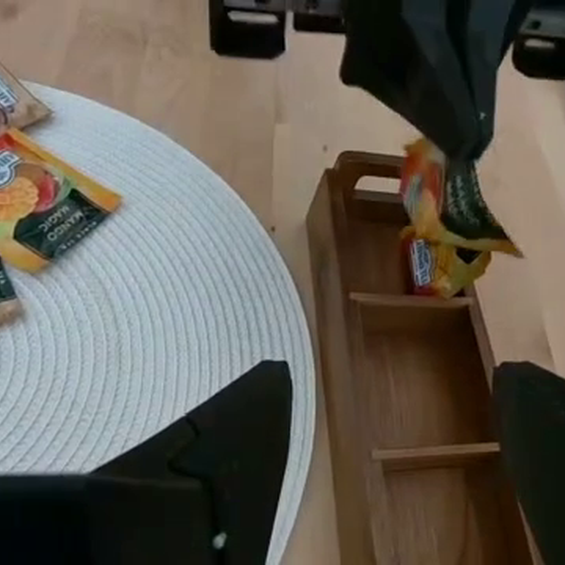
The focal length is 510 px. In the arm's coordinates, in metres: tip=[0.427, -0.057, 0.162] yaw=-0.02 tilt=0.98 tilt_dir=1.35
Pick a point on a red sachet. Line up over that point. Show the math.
Red sachet: at (421, 267)
Spot straight below the gripper: (269, 509)
Gap right in the image ≈ 0.073 m
Gap up in the image ≈ 0.131 m
Image right, in the arm's axes = (cos(yaw), sin(yaw)) = (cos(-0.02), sin(-0.02)) = (1.000, -0.020)
Image up, in the arm's axes = (-sin(yaw), cos(yaw)) = (0.020, 1.000)
Move = gap right × image right + gap up × image up = 0.073 × (1.000, -0.020) + 0.131 × (0.020, 1.000) = (0.076, 0.130) m
Goal = tip + move = (0.427, -0.057) + (0.076, 0.130) = (0.503, 0.073) m
Length of the move = √(0.076² + 0.130²) = 0.151 m
Already lined up (within 0.02 m)? 0.151 ≥ 0.02, so no
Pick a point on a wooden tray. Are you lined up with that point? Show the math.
Wooden tray: at (338, 361)
Spot straight below the gripper: (269, 509)
Gap right in the image ≈ 0.024 m
Gap up in the image ≈ 0.065 m
Image right, in the arm's axes = (cos(yaw), sin(yaw)) = (cos(-0.02), sin(-0.02)) = (1.000, -0.020)
Image up, in the arm's axes = (-sin(yaw), cos(yaw)) = (0.020, 1.000)
Move = gap right × image right + gap up × image up = 0.024 × (1.000, -0.020) + 0.065 × (0.020, 1.000) = (0.025, 0.065) m
Goal = tip + move = (0.427, -0.057) + (0.025, 0.065) = (0.452, 0.008) m
Length of the move = √(0.025² + 0.065²) = 0.070 m
Lined up (within 0.02 m)? 0.070 ≥ 0.02, so no
